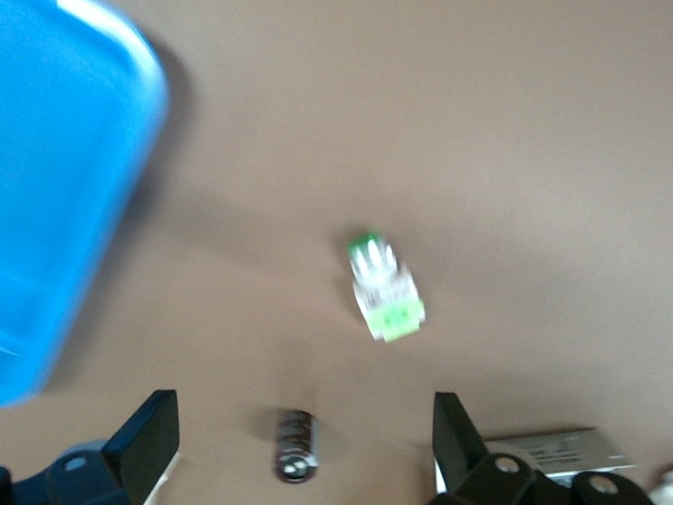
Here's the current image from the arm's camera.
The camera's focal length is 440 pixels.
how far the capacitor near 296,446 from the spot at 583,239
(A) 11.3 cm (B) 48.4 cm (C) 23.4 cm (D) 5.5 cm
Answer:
C
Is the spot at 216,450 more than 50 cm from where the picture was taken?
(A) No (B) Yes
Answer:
A
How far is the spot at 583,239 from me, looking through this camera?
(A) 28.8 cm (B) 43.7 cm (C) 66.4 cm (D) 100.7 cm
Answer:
A
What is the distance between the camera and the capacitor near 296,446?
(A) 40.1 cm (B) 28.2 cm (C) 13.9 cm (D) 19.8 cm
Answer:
B
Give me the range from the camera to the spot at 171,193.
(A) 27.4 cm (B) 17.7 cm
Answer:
A
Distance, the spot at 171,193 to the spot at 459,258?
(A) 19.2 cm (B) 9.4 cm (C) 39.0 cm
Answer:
A
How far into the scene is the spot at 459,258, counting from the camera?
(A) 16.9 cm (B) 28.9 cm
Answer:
B
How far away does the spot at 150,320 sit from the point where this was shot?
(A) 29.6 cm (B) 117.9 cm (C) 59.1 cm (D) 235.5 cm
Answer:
A
